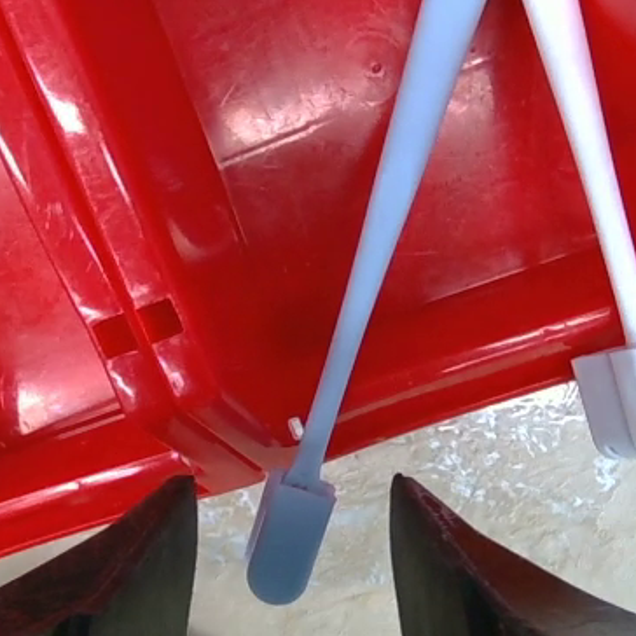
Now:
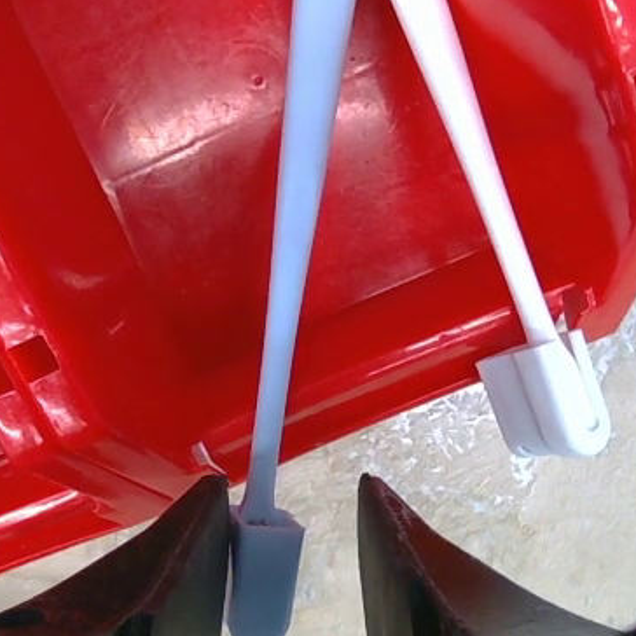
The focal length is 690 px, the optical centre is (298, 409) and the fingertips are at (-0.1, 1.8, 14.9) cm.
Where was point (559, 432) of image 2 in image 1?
out of view
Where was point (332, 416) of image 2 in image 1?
[420, 404]
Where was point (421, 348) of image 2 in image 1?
[517, 343]
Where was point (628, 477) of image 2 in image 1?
out of view
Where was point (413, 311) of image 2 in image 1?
[509, 305]
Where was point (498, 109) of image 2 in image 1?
[621, 106]
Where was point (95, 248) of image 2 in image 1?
[207, 223]
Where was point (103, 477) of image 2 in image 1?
[203, 442]
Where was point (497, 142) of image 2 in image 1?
[615, 140]
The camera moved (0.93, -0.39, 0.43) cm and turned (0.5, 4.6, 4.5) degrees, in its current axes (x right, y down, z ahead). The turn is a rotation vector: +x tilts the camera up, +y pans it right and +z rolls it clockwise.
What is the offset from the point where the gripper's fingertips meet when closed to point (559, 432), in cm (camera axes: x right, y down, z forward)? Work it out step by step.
In image 1: out of view, so can't triangulate
Depth by eye ≈ 15.0 cm
Right of the camera = (x − centre x) × depth / focal length = (559 − 298) × 15.0 / 690 = 5.7 cm
Down from the camera = (y − centre y) × depth / focal length = (432 − 409) × 15.0 / 690 = 0.5 cm
From the fingertips = (right, down, depth) − fingertips = (5.7, 0.5, 15.0) − (-0.1, 1.8, 14.9) = (5.8, -1.3, 0.1) cm
If I closed now, would that point be between the fingertips? no
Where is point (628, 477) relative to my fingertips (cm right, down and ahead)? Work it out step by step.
In image 1: out of view, so can't triangulate
Depth by eye ≈ 21.9 cm
Right of the camera = (x − centre x) × depth / focal length = (628 − 298) × 21.9 / 690 = 10.5 cm
Down from the camera = (y − centre y) × depth / focal length = (477 − 409) × 21.9 / 690 = 2.2 cm
From the fingertips = (right, down, depth) − fingertips = (10.5, 2.2, 21.9) − (-0.1, 1.8, 14.9) = (10.6, 0.4, 7.0) cm
If I closed now, would that point be between the fingertips? no
